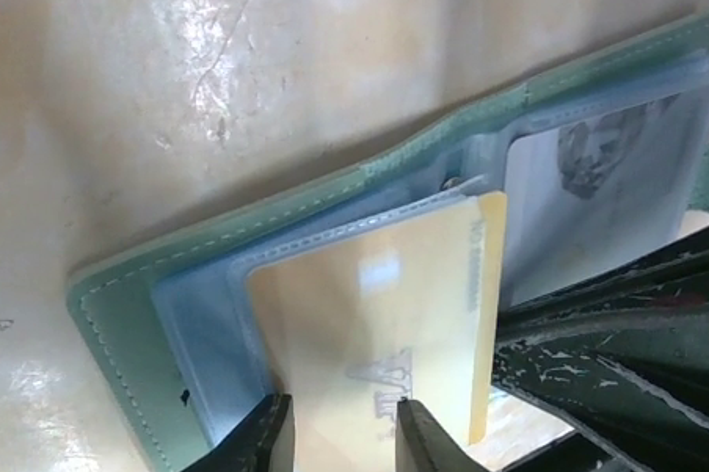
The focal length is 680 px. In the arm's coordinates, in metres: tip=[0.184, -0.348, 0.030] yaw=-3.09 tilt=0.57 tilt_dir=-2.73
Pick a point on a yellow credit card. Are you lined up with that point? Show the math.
Yellow credit card: pixel (375, 306)
Spot straight below the gripper: (324, 399)
Offset right in the image ≈ 0.011 m
Offset up in the image ≈ 0.023 m
Image right, in the arm's axes = (cos(yaw), sin(yaw)) = (cos(-3.09), sin(-3.09)) = (-0.999, -0.052)
Image up, in the arm's axes = (-sin(yaw), cos(yaw)) = (0.052, -0.999)
Move = offset right × image right + offset up × image up = 0.011 × (-0.999, -0.052) + 0.023 × (0.052, -0.999) = (-0.010, -0.024) m
Target = tip + move = (0.184, -0.348) + (-0.010, -0.024) = (0.174, -0.372) m
Distance to move = √((-0.010)² + (-0.024)²) = 0.026 m
Lined up (within 0.02 m)? 0.026 ≥ 0.02, so no
